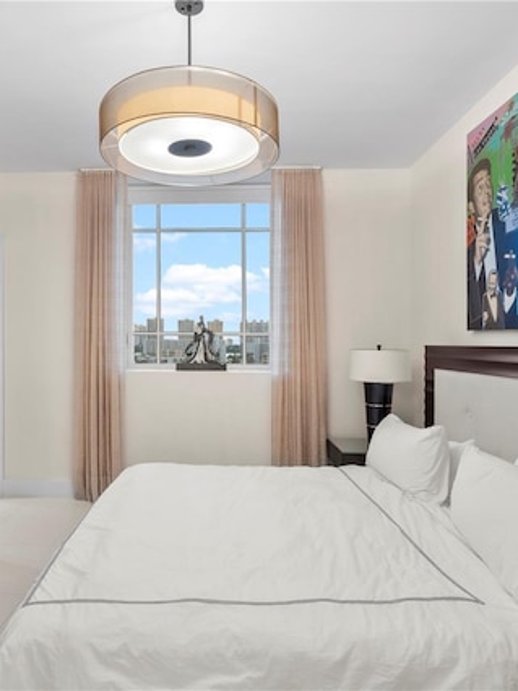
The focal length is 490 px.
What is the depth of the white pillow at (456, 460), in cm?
239.8
